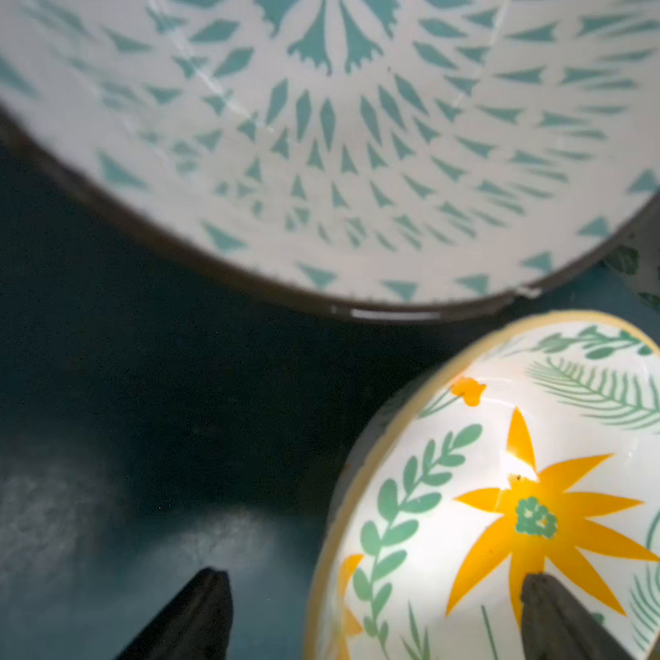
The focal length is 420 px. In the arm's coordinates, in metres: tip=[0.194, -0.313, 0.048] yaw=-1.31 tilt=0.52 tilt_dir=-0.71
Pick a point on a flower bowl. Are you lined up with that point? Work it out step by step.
Flower bowl: pixel (432, 515)
Where the gripper would land: (322, 510)
Offset right in the picture ≈ 0.035 m
Offset up in the picture ≈ -0.004 m
Picture right, in the arm's axes = (cos(yaw), sin(yaw)) = (cos(-1.31), sin(-1.31)) = (0.258, -0.966)
Picture up, in the arm's axes = (-sin(yaw), cos(yaw)) = (0.966, 0.258)
Move = offset right * picture right + offset up * picture up = 0.035 * (0.258, -0.966) + (-0.004) * (0.966, 0.258) = (0.005, -0.035) m
Target = tip + move = (0.194, -0.313) + (0.005, -0.035) = (0.199, -0.348) m
Distance to move = sqrt(0.005^2 + (-0.035)^2) = 0.035 m
Lined up (within 0.02 m)? 0.035 >= 0.02, so no
